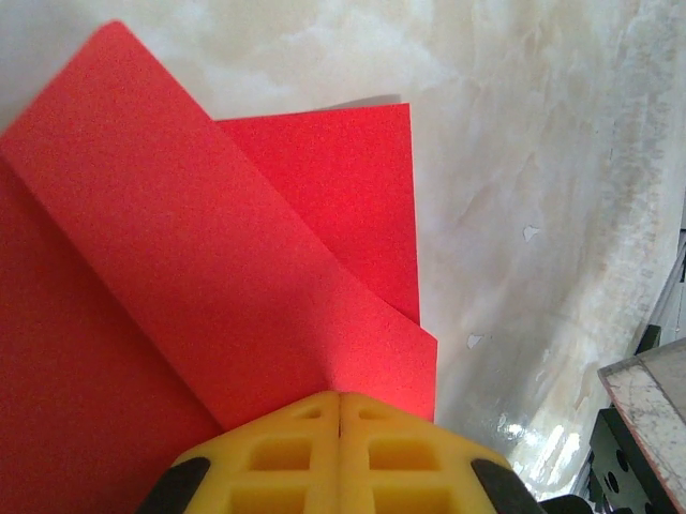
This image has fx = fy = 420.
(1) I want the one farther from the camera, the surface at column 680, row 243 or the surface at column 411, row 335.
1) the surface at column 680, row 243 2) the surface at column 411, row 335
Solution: 1
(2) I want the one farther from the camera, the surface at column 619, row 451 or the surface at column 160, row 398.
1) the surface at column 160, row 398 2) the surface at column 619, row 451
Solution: 2
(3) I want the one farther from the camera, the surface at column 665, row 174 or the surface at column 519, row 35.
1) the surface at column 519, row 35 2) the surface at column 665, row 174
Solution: 2
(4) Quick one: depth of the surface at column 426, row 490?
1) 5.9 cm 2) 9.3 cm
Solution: 1
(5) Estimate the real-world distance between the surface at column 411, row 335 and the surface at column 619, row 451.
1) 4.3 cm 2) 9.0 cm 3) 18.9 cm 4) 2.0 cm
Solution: 2
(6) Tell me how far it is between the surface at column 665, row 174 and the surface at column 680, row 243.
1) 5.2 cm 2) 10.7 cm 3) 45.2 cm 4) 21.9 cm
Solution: 4
